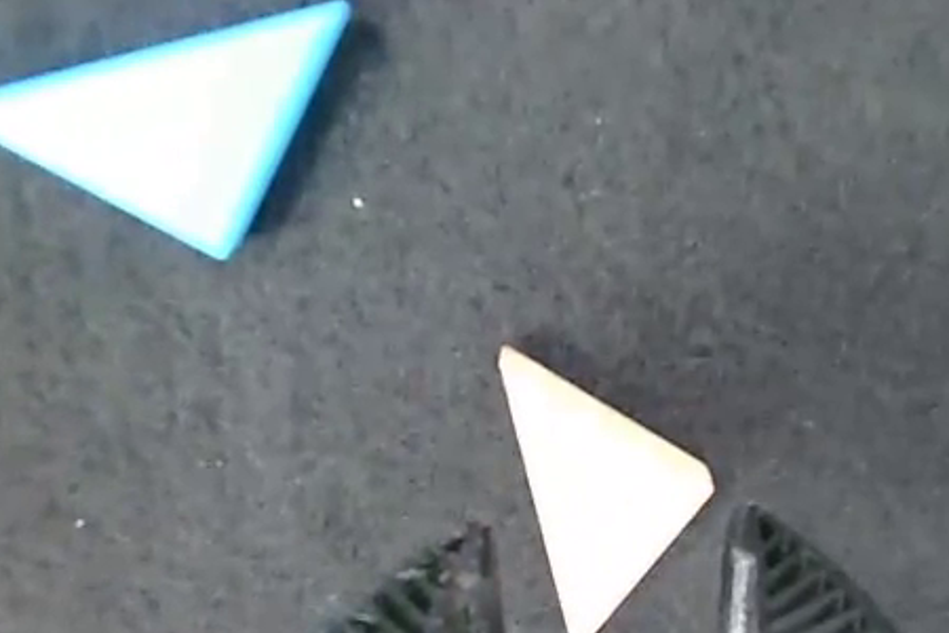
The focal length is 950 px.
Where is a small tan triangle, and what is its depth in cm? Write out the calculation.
Pixel: (599, 492)
Opposite edges: (534, 501), (696, 459)
Size in the image = √((696 − 534)² + (501 − 459)²) = 167 px
Actual size ≈ 2.4 cm
Depth = focal length × actual size ÷ size in the image = 950 × 2.4 ÷ 167 = 13.7 cm
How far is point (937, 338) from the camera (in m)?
0.14
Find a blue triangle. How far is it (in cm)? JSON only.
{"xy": [165, 119], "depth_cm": 11.5}
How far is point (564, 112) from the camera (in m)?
0.12
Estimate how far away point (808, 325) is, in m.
0.14
